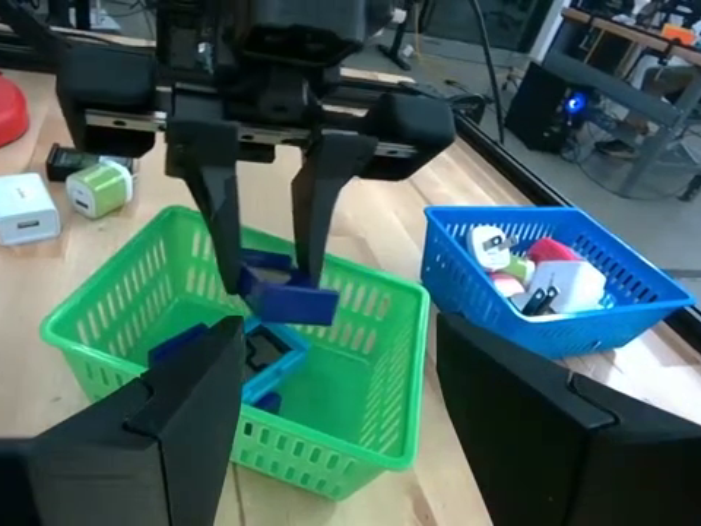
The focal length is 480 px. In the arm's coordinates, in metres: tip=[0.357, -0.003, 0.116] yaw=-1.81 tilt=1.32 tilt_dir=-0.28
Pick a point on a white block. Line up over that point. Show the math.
White block: pixel (22, 208)
Spot straight below the gripper: below the picture
Gap right in the picture ≈ -0.177 m
Gap up in the picture ≈ 0.179 m
Picture right, in the arm's axes = (cos(yaw), sin(yaw)) = (cos(-1.81), sin(-1.81)) = (-0.237, -0.972)
Picture up, in the arm's axes = (-sin(yaw), cos(yaw)) = (0.972, -0.237)
Move = gap right × picture right + gap up × picture up = -0.177 × (-0.237, -0.972) + 0.179 × (0.972, -0.237) = (0.216, 0.130) m
Target = tip + move = (0.357, -0.003) + (0.216, 0.130) = (0.573, 0.127) m
Distance to move = √(0.216² + 0.130²) = 0.252 m
Lined up to begin with (within 0.02 m)? 0.252 ≥ 0.02, so no
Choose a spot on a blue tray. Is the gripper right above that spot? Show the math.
Blue tray: pixel (579, 317)
Spot straight below the gripper: below the picture
Gap right in the picture ≈ 0.160 m
Gap up in the picture ≈ 0.125 m
Picture right, in the arm's axes = (cos(yaw), sin(yaw)) = (cos(-1.81), sin(-1.81)) = (-0.237, -0.972)
Picture up, in the arm's axes = (-sin(yaw), cos(yaw)) = (0.972, -0.237)
Move = gap right × picture right + gap up × picture up = 0.160 × (-0.237, -0.972) + 0.125 × (0.972, -0.237) = (0.084, -0.185) m
Target = tip + move = (0.357, -0.003) + (0.084, -0.185) = (0.441, -0.188) m
Distance to move = √(0.084² + (-0.185)²) = 0.203 m
Lined up (within 0.02 m)? 0.203 ≥ 0.02, so no
